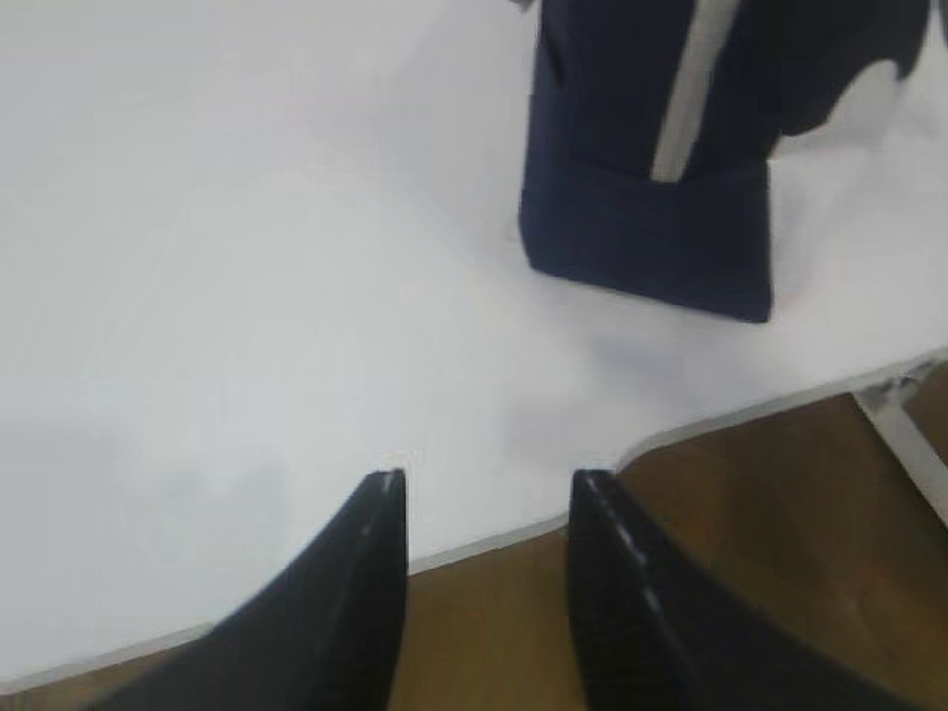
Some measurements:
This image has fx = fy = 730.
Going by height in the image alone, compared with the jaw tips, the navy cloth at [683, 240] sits higher.
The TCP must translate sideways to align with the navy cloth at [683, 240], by 4 inches to the right.
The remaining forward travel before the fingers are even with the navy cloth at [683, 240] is 10 inches.
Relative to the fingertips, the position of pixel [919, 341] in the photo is higher.
